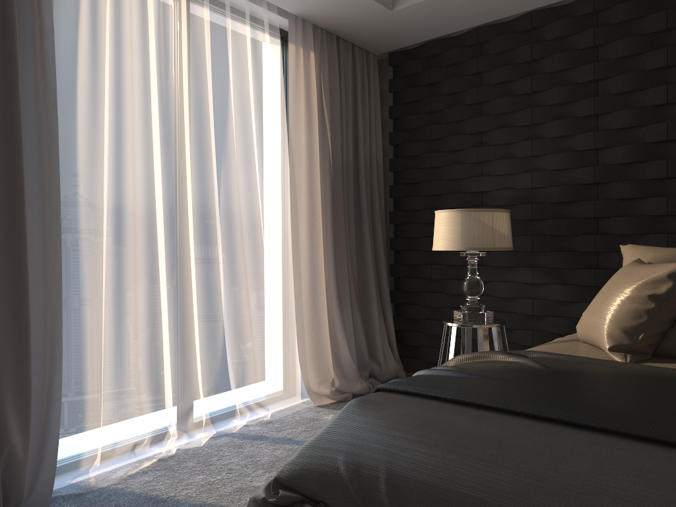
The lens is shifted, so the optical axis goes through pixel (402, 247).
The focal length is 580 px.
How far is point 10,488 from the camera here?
82.1 inches

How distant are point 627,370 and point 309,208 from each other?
242cm

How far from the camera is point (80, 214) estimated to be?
8.35 ft

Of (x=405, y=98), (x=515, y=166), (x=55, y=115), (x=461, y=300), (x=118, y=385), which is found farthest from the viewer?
(x=405, y=98)

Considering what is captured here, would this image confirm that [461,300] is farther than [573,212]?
Yes

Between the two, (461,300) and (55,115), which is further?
(461,300)

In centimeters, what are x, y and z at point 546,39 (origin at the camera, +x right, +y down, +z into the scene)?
(89, -128, 357)

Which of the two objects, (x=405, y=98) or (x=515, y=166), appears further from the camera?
(x=405, y=98)

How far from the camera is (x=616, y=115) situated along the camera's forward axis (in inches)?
129

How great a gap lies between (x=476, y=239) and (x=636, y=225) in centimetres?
90

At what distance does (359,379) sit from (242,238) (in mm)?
1272

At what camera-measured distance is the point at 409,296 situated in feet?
14.2

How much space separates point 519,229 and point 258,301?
1.68 metres

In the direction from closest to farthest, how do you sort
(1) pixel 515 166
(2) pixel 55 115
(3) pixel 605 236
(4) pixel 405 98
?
(2) pixel 55 115, (3) pixel 605 236, (1) pixel 515 166, (4) pixel 405 98

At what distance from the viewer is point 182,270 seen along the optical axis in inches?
116

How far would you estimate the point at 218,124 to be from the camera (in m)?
3.23

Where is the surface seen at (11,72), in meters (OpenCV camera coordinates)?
(-1.48, -0.66, 2.21)

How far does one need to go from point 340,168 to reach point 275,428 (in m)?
1.75

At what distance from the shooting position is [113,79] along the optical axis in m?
2.71

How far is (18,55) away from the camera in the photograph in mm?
2226

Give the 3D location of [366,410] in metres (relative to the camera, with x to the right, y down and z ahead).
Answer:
(-0.11, 0.49, 1.75)

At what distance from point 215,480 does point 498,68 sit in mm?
2894

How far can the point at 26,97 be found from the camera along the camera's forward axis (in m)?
2.30
